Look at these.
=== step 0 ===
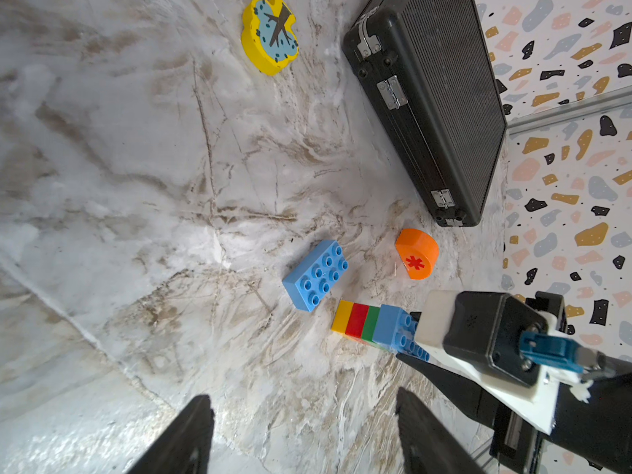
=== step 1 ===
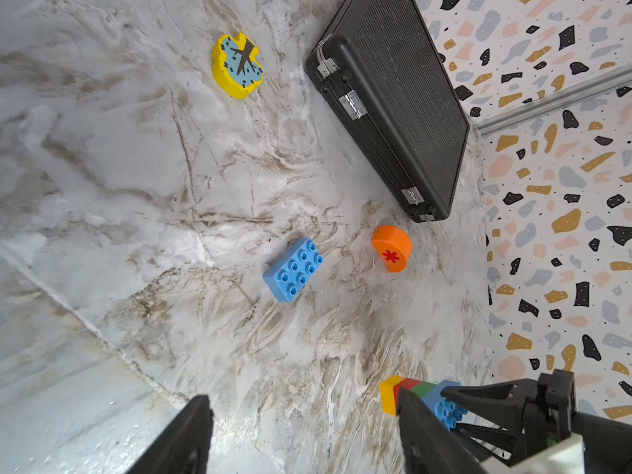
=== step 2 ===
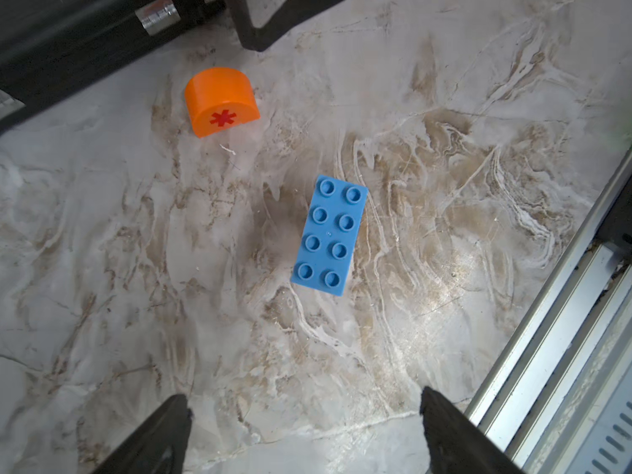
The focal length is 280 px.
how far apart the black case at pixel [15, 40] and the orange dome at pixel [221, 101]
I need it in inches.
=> 6.4
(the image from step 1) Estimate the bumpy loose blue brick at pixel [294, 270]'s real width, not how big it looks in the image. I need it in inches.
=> 1.4
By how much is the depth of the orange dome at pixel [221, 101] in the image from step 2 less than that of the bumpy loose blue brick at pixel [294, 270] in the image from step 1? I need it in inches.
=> 1.7
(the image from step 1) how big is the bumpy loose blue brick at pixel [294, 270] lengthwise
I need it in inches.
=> 2.6
